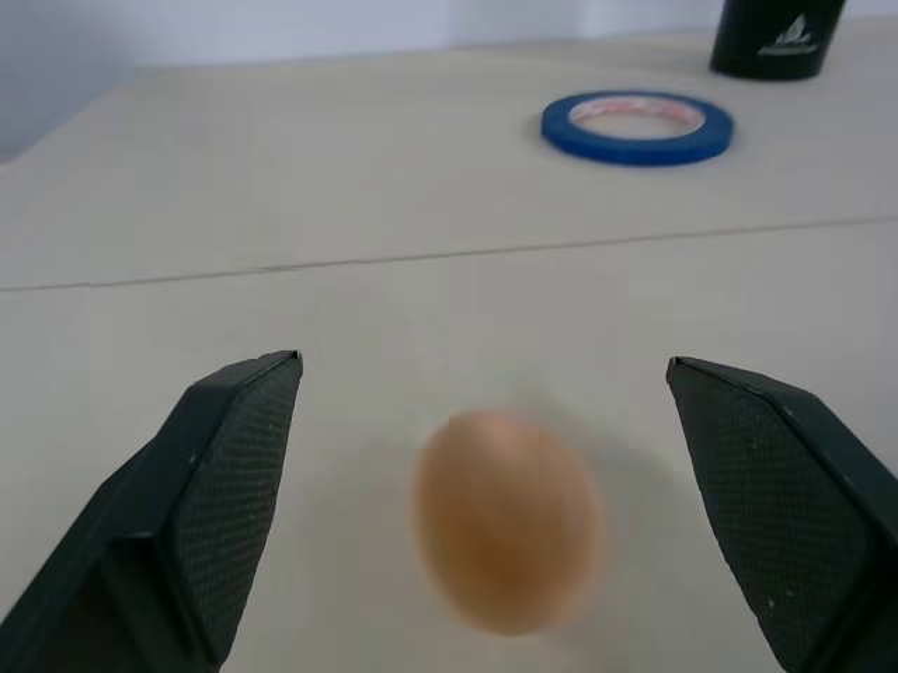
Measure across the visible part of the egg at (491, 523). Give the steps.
Physical size ≈ 4.5 cm
Edges: (413, 523), (605, 523)
Size in the image = 605 - 413 = 192 px
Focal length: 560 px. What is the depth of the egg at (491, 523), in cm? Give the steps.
Distance = focal length * physical size / size in the image = 560 * 4.5 / 192 = 13.1 cm
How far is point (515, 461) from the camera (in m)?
0.14
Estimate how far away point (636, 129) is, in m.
0.35
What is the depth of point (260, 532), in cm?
8.0
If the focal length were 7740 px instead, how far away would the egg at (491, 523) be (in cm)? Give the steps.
Distance = focal length * physical size / size in the image = 7740 * 4.5 / 192 = 181.4 cm
